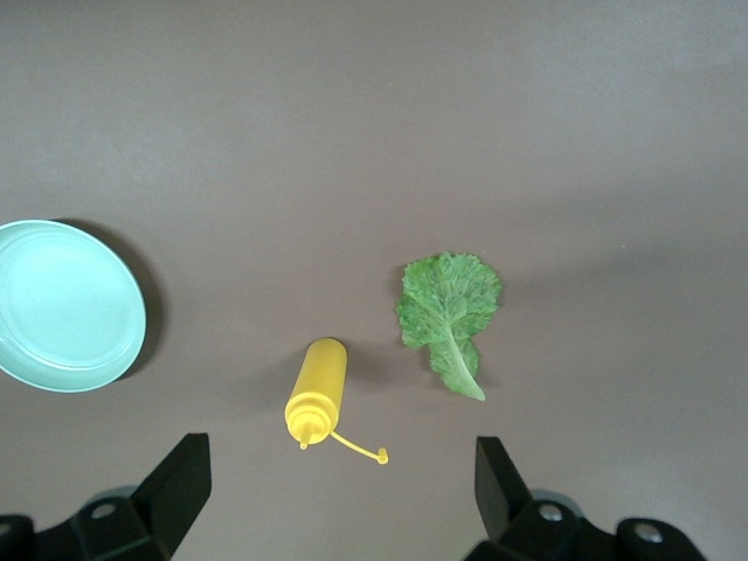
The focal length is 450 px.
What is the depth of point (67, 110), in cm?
45.8
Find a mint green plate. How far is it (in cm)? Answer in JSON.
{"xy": [64, 305], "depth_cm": 50.8}
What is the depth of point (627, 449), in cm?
56.8
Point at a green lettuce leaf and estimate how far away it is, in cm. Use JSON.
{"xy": [449, 305], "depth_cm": 49.5}
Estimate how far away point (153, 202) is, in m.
0.483
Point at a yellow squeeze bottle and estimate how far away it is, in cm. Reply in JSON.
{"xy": [318, 390], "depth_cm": 40.3}
